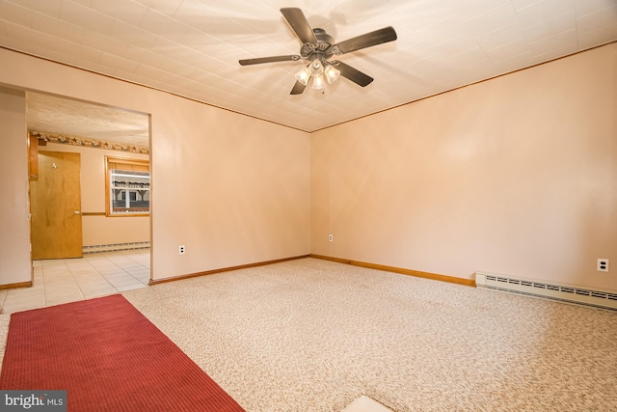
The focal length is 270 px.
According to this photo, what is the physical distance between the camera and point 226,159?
4.50m

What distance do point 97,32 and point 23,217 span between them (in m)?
2.71

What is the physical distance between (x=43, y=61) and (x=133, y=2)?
172 centimetres

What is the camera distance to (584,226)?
112 inches

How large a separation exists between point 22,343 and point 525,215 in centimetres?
504

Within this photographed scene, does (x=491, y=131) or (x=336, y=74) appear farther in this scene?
(x=491, y=131)

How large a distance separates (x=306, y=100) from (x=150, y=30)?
2.18 metres

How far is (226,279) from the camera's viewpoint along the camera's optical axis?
3.99 m

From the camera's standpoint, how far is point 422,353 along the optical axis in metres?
1.92

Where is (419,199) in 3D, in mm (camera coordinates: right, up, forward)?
(1726, 105, 4113)

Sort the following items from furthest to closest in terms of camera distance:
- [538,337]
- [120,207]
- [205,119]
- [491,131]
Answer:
[120,207], [205,119], [491,131], [538,337]

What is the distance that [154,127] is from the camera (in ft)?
12.3

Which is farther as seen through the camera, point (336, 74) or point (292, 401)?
point (336, 74)

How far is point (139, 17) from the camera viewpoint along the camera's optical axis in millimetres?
2340

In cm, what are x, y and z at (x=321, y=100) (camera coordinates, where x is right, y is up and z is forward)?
(20, 163, 413)

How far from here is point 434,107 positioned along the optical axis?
395cm

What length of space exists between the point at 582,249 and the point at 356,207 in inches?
117

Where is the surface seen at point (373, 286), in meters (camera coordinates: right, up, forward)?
(0.89, -1.10, 3.64)

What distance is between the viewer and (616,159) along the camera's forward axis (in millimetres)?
2719

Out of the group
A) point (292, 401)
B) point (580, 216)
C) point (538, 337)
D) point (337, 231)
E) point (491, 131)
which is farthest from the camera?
point (337, 231)

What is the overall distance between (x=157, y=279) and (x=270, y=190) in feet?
7.76

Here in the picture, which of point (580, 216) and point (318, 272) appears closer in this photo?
point (580, 216)

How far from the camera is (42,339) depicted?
2.13 meters
